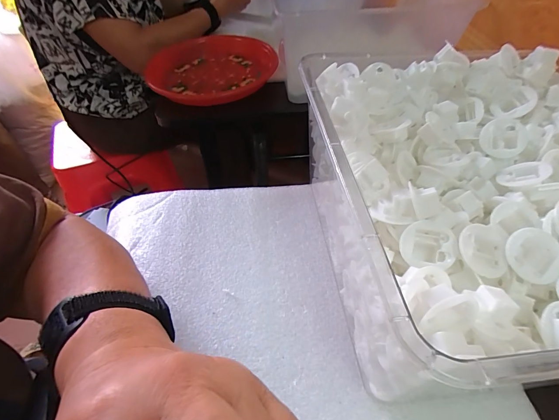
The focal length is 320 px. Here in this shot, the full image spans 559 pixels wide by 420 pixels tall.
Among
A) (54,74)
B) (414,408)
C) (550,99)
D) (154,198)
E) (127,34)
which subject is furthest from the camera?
(54,74)

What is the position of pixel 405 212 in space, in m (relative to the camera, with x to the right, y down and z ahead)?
(0.086, 0.002, 0.220)

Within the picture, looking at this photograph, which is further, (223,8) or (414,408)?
(223,8)

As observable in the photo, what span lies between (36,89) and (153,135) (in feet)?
2.79

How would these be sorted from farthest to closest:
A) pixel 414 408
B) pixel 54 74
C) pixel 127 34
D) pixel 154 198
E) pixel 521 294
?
pixel 54 74 > pixel 127 34 > pixel 154 198 > pixel 414 408 > pixel 521 294

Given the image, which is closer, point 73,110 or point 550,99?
point 550,99

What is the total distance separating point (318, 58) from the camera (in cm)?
31.7

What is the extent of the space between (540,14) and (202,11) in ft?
1.86

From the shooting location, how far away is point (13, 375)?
0.24 meters

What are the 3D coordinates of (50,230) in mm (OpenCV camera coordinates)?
(-188, 17, 265)

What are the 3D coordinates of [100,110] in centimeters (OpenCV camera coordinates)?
(-42.0, -23.3, 76.5)

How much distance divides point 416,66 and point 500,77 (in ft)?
0.24

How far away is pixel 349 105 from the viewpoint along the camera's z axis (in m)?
0.25

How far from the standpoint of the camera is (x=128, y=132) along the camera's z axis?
32.67 inches

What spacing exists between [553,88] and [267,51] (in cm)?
46.1

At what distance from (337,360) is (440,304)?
133 millimetres

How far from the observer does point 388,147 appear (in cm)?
28.6

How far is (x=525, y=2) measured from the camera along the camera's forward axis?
41.1cm

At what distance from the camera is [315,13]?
734 millimetres

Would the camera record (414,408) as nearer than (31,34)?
Yes

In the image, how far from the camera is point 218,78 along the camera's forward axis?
0.60m

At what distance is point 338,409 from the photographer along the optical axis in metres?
0.24

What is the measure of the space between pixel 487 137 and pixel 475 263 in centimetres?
13.1
